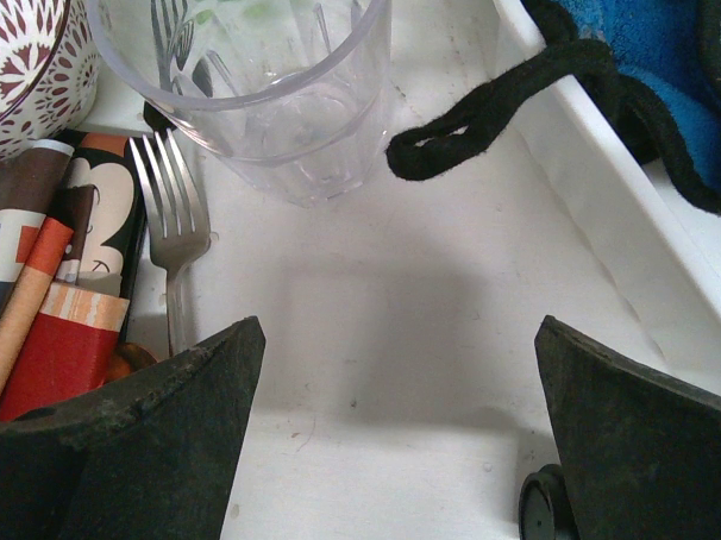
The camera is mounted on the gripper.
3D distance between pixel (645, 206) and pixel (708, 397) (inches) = 2.4
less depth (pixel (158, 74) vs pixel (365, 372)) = pixel (158, 74)
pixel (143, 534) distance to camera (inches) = 3.1
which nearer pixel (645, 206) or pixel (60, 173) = pixel (645, 206)
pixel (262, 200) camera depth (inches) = 8.0
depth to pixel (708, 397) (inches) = 3.0
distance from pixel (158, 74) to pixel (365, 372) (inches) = 5.0
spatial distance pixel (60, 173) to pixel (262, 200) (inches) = 3.2
